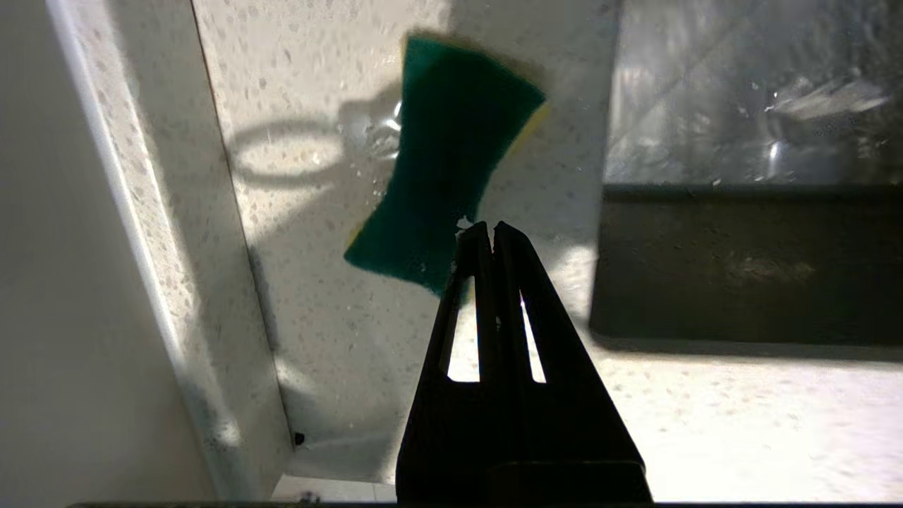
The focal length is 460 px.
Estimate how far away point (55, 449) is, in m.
0.144
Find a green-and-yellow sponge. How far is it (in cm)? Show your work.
Location: (451, 169)
Edge pixels: (403, 280), (482, 53)
Apparent span = sqrt((482 - 403)**2 + (280 - 53)**2) = 240 px
True span ~ 9.7 cm
Distance from the camera = focal length * true span / apparent span = 460 * 9.7 / 240 = 18.6 cm
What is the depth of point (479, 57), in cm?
16.5
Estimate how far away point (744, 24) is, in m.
0.349
